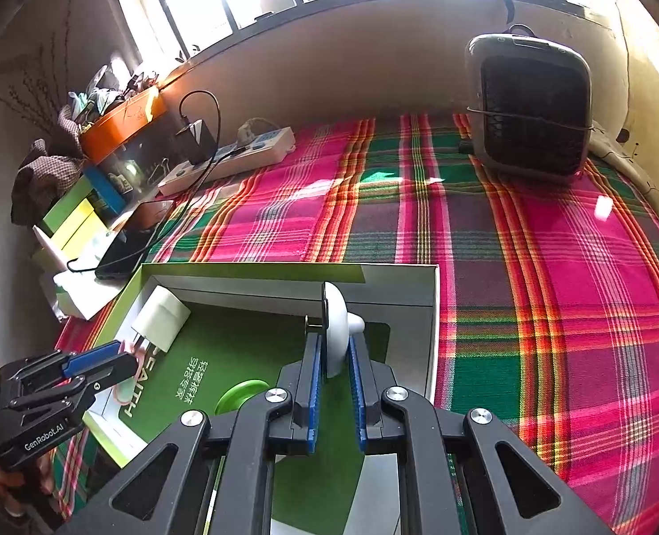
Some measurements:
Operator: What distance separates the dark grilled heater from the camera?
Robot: 5.6 inches, roughly.
